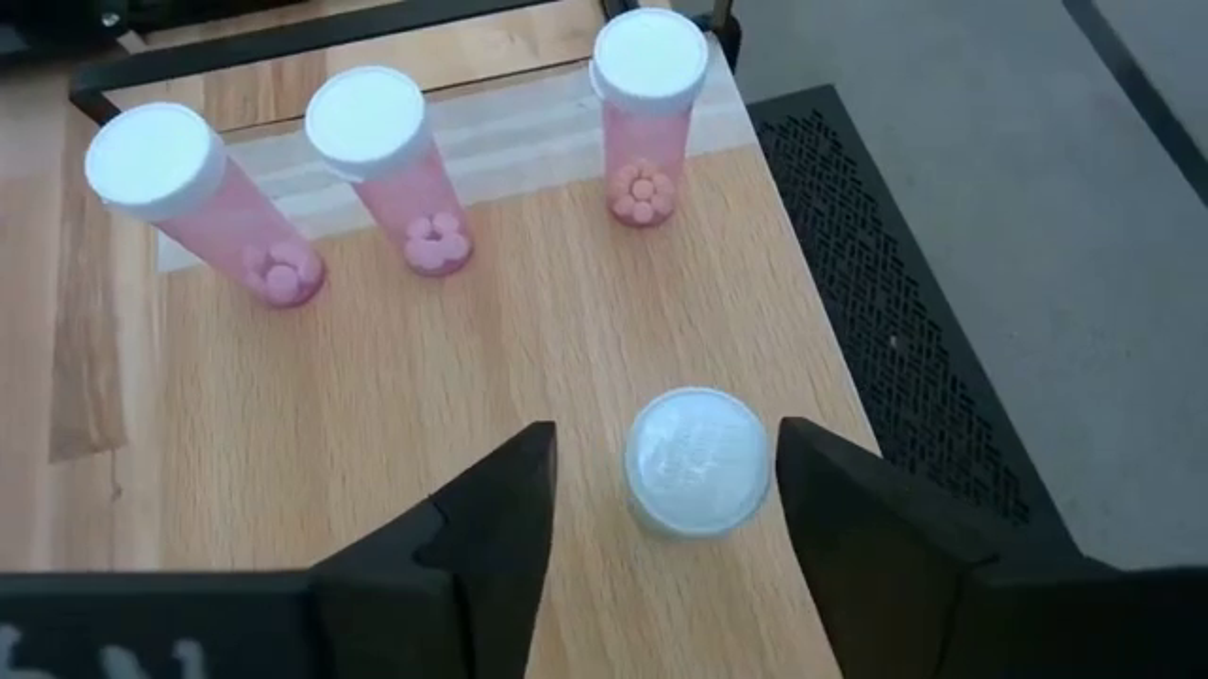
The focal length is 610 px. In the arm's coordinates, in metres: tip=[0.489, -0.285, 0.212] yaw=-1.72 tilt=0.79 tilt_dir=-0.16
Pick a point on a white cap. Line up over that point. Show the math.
White cap: at (699, 459)
Spot straight below the gripper: (671, 445)
Offset right in the picture ~ 0.004 m
Offset up in the picture ~ -0.002 m
Picture right, in the arm's axes = (cos(yaw), sin(yaw)) = (cos(-1.72), sin(-1.72)) = (-0.149, -0.989)
Picture up, in the arm's axes = (-sin(yaw), cos(yaw)) = (0.989, -0.149)
Move = offset right * picture right + offset up * picture up = 0.004 * (-0.149, -0.989) + (-0.002) * (0.989, -0.149) = (-0.003, -0.004) m
Goal = tip + move = (0.489, -0.285) + (-0.003, -0.004) = (0.486, -0.289) m
Length of the move = sqrt((-0.003)**2 + (-0.004)**2) = 0.005 m
Lined up before moving (within 0.02 m)? 0.005 < 0.02, so yes
